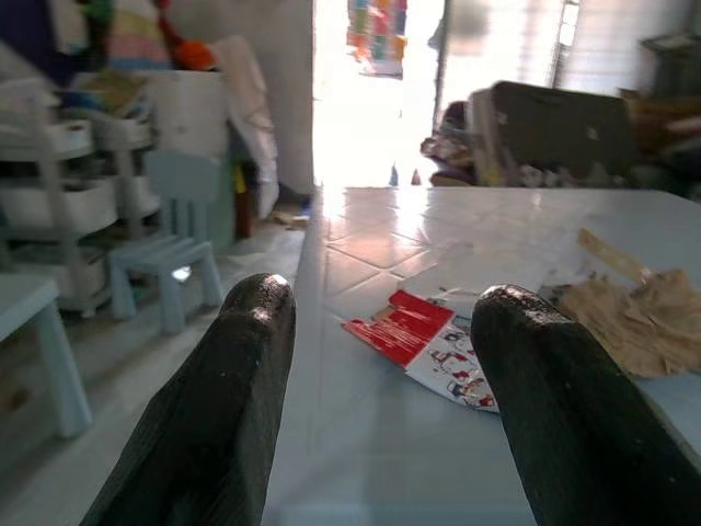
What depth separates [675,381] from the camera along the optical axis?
0.984 feet

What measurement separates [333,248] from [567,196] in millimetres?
586

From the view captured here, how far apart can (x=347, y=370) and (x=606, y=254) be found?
0.975ft

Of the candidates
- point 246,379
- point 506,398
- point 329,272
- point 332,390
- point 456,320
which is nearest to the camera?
point 246,379

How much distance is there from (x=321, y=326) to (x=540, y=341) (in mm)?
296

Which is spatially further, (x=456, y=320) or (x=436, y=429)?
(x=456, y=320)

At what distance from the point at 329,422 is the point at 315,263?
273mm

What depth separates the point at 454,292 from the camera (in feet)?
1.39

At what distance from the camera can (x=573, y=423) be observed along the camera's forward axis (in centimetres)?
6.4

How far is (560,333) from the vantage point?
0.07 metres

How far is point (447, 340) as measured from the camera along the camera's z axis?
336 millimetres

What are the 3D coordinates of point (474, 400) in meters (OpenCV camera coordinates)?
(0.075, 0.085, 0.273)

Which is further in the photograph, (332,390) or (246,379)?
(332,390)

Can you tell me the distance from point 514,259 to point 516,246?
0.304ft

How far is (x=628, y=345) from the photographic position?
0.32 metres

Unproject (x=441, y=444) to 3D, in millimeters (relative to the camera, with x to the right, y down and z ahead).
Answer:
(49, 101, 245)

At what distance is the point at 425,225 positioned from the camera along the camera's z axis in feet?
2.20

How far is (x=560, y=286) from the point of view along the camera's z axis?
413 mm

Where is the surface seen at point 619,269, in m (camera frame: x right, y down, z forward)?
(0.255, 0.007, 0.424)

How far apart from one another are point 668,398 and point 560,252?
30.0 cm

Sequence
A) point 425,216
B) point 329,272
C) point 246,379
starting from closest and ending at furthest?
point 246,379
point 329,272
point 425,216

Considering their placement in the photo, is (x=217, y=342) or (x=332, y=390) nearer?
(x=217, y=342)

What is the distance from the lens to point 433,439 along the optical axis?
0.25 m
